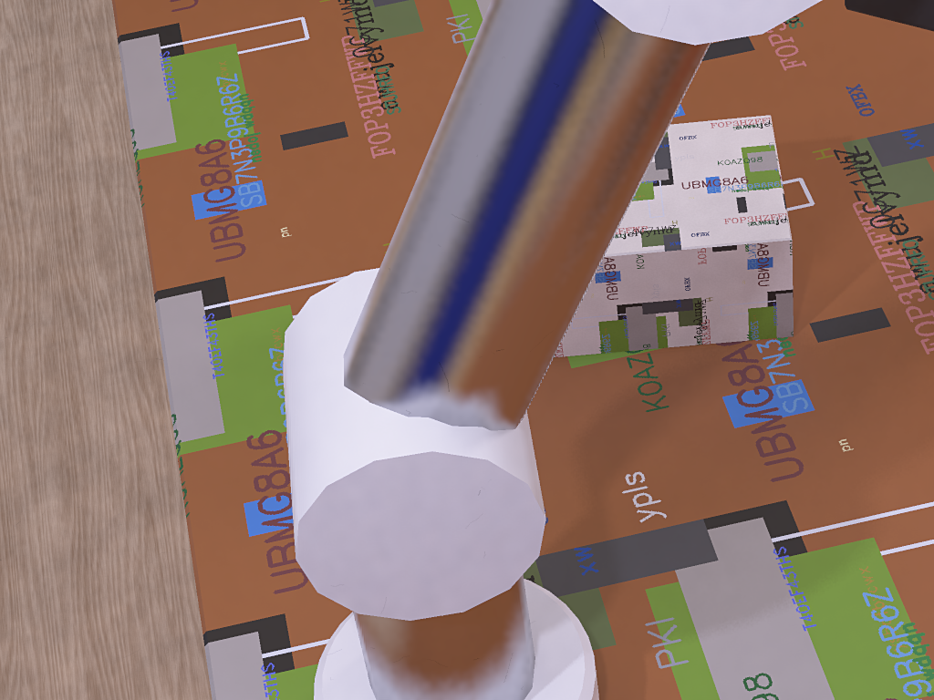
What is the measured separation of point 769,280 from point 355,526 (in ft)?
1.118

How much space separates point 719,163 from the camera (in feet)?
3.527

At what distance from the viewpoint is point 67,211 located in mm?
2686

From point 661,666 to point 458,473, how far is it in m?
0.223

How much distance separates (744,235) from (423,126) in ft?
0.817

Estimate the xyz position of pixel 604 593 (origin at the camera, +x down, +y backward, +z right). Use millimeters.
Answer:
(106, -979, 60)

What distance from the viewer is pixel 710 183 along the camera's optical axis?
1.066m

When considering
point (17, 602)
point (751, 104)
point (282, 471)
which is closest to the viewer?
point (282, 471)

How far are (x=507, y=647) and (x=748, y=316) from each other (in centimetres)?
26.4

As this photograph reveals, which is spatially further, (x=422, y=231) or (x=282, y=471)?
(x=282, y=471)

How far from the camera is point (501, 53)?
687 millimetres

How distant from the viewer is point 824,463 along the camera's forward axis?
3.339 feet

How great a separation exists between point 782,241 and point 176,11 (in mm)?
455

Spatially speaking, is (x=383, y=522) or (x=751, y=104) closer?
(x=383, y=522)

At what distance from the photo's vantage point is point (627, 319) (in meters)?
1.067

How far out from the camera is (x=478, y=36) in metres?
0.705

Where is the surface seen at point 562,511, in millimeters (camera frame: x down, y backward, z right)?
(73, -1015, 43)

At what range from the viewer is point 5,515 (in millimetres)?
2345

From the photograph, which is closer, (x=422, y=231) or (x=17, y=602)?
(x=422, y=231)

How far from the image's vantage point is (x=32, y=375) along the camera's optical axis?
249.1 cm

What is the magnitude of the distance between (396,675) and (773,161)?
0.343 m

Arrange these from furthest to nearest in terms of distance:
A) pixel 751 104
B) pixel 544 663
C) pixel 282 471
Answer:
pixel 751 104 → pixel 282 471 → pixel 544 663

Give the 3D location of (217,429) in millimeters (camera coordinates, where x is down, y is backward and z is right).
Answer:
(38, -1076, -119)
